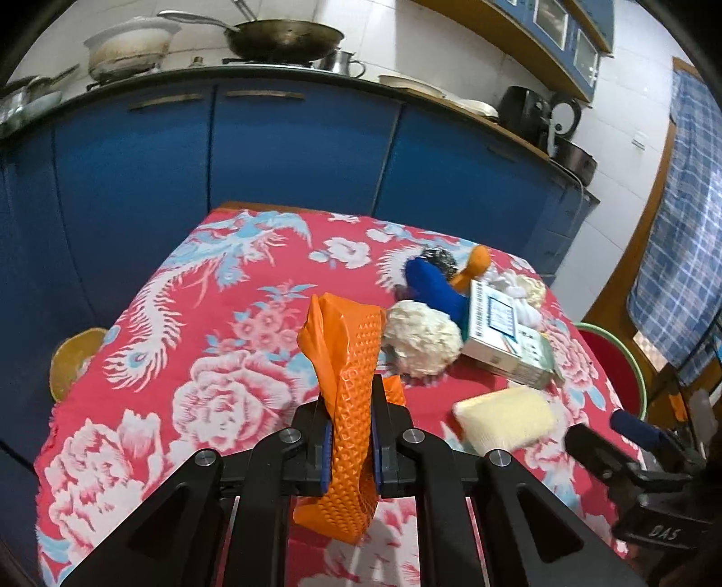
Prompt: Give the depth of the point at <367, 393> relative to the camera. [cm] Digits only.
Response: 9.1

Prompt: If I'm looking through this camera, how far away is the point at <542, 127>, in cm? Digits only.
Response: 76.0

Prompt: How much distance lies between the point at <367, 393> and the point at <406, 426>, point to point, in cm? Digits only.
Response: 1.8

Prompt: Given the point at <453, 184> and the point at <484, 240>, return the one closer to the camera.
Response: point at <453, 184>

Prompt: Let me check the distance from the point at <484, 240> to the point at <188, 158>. [cm] Digits only.
Response: 89.0

Prompt: What distance separates the point at <406, 426> from the camera, in cm? Digits only.
Response: 8.1

Prompt: Is the point at <270, 515> at less than 10 cm from the camera? Answer yes or no.
Response: yes

